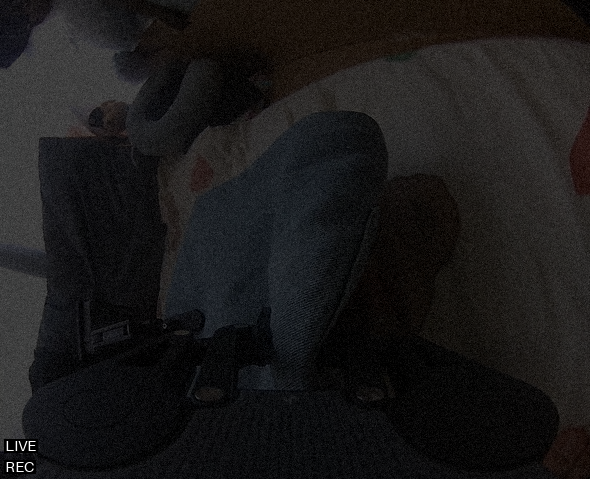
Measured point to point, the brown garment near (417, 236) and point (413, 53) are 199mm apart.
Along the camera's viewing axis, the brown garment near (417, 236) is 197mm out.
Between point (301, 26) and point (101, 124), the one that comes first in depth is point (301, 26).
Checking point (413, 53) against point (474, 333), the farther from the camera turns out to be point (413, 53).
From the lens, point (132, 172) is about 595mm away.
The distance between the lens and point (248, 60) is 500mm.
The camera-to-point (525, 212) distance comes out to 131mm.
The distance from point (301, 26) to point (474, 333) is 451mm.
